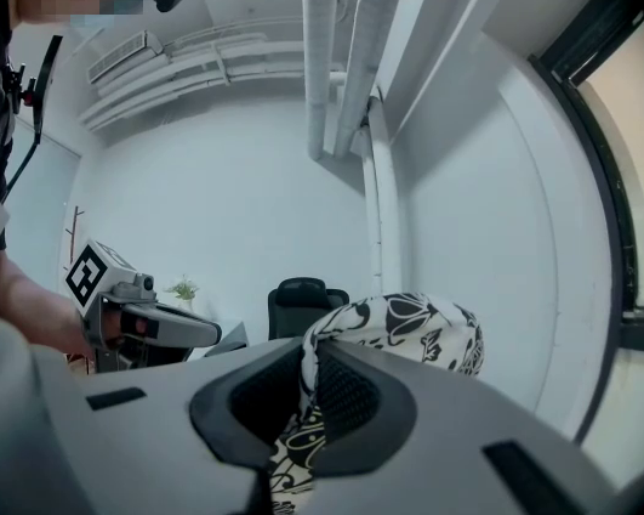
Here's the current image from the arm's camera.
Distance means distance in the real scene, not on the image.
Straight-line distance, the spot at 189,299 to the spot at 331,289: 3 ft.
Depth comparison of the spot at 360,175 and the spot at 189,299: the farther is the spot at 360,175.
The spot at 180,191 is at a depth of 4 ft.
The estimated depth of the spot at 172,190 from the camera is 4 ft.
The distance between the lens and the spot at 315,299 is 4 ft.
